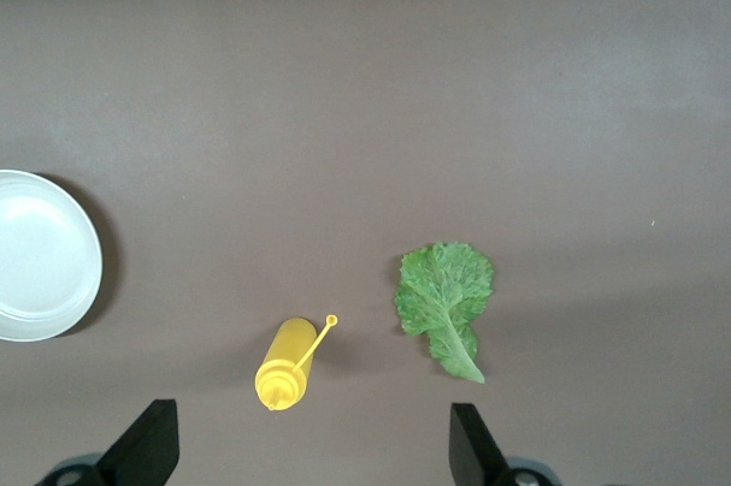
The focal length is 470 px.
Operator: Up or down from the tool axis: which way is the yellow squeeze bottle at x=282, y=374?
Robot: Down
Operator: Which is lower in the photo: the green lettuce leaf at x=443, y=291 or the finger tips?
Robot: The finger tips
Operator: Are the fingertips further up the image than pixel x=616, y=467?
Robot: Yes
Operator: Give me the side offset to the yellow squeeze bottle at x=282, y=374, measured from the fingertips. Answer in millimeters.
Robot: Left by 47 millimeters
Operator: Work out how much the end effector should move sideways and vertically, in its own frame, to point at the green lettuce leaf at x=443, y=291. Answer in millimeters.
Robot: Right by 124 millimeters, down by 38 millimeters
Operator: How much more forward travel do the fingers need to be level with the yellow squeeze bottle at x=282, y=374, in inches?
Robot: 10 inches
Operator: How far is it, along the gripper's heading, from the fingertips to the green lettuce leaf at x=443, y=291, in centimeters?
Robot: 37 centimeters
